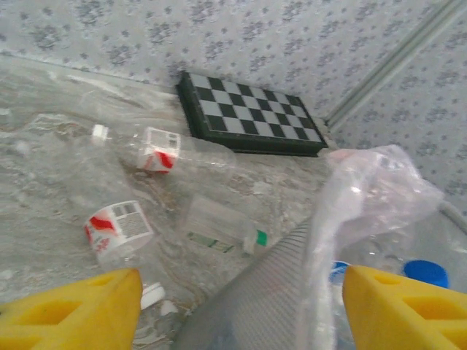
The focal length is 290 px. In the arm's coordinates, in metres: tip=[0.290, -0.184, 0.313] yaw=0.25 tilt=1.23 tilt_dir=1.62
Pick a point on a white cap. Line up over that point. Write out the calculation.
White cap: pixel (153, 293)
Spot straight below the gripper: below the picture
Error right in the picture ≈ 0.033 m
Error up in the picture ≈ 0.079 m
Picture right, in the arm's axes = (cos(yaw), sin(yaw)) = (cos(0.25), sin(0.25)) = (0.969, 0.247)
Picture up, in the arm's axes = (-sin(yaw), cos(yaw)) = (-0.247, 0.969)
Move = error right * picture right + error up * picture up = 0.033 * (0.969, 0.247) + 0.079 * (-0.247, 0.969) = (0.012, 0.085) m
Target = tip + move = (0.290, -0.184) + (0.012, 0.085) = (0.302, -0.099) m
Length of the move = sqrt(0.012^2 + 0.085^2) = 0.086 m
Lined up before the move (within 0.02 m)? 0.086 >= 0.02, so no
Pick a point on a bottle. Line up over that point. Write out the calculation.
Bottle: pixel (120, 235)
Spot straight below the gripper: below the picture
Error right in the picture ≈ -0.022 m
Error up in the picture ≈ 0.126 m
Picture right, in the arm's axes = (cos(yaw), sin(yaw)) = (cos(0.25), sin(0.25)) = (0.969, 0.247)
Picture up, in the arm's axes = (-sin(yaw), cos(yaw)) = (-0.247, 0.969)
Move = error right * picture right + error up * picture up = -0.022 * (0.969, 0.247) + 0.126 * (-0.247, 0.969) = (-0.052, 0.117) m
Target = tip + move = (0.290, -0.184) + (-0.052, 0.117) = (0.238, -0.067) m
Length of the move = sqrt((-0.052)^2 + 0.117^2) = 0.128 m
Lined up before the move (within 0.02 m)? 0.128 >= 0.02, so no
